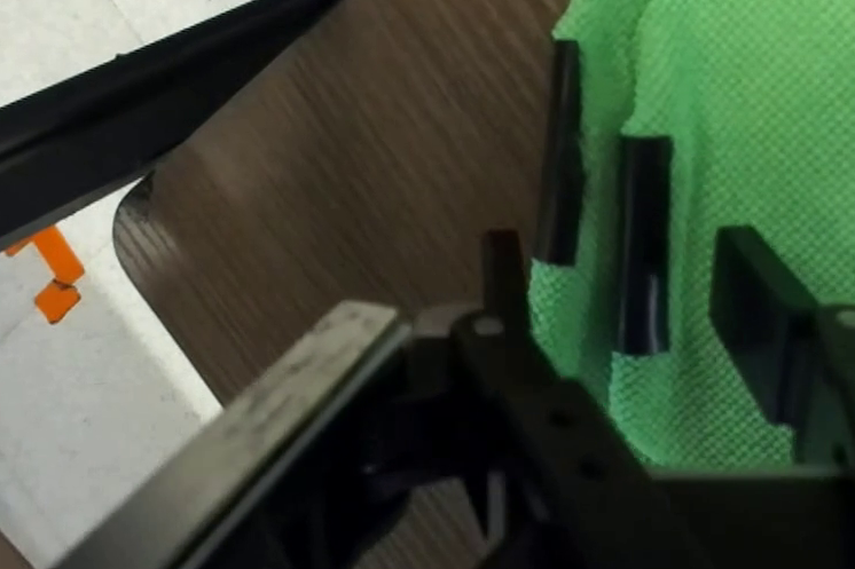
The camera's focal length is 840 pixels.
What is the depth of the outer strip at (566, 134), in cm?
18.0
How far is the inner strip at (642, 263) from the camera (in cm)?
17.8
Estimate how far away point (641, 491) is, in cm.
8.1
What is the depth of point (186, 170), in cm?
21.9
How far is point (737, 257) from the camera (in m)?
0.153
